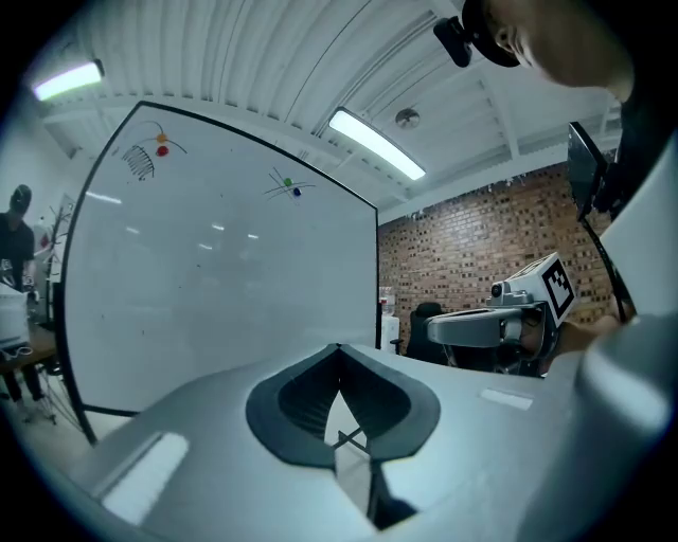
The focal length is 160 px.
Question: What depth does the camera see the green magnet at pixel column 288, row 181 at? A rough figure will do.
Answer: 53 cm

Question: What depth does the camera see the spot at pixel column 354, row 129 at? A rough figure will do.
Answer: 107 cm

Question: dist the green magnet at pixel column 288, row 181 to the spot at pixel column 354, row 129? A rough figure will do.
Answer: 104 cm

